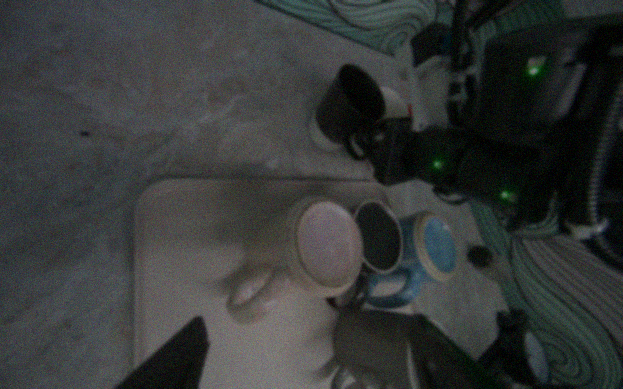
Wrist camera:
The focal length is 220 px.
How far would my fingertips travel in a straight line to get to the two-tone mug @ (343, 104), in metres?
It's 0.277 metres.
